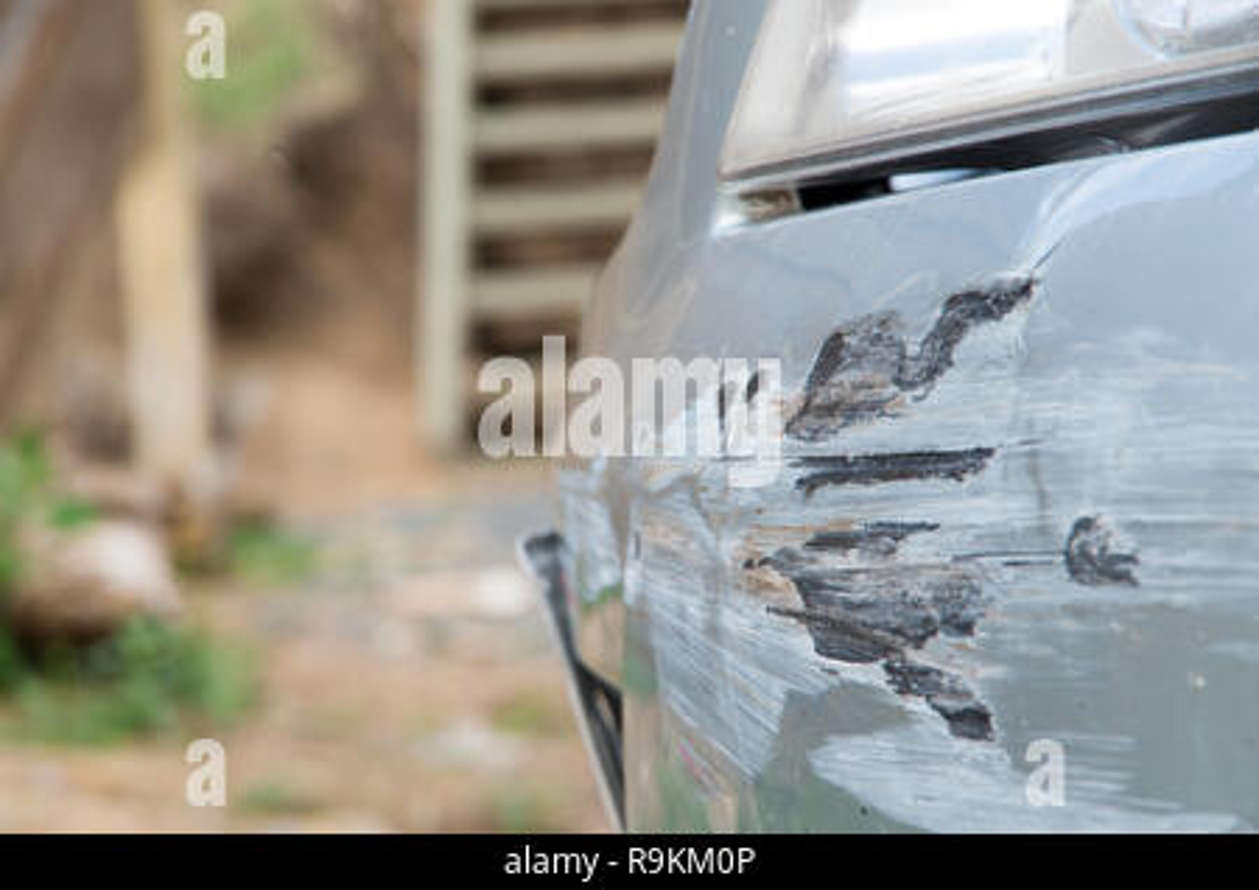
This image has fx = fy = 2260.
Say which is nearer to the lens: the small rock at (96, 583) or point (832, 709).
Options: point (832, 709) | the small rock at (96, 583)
point (832, 709)
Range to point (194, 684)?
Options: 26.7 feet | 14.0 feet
14.0 feet
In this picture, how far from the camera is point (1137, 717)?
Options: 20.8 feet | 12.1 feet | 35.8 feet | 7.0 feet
7.0 feet
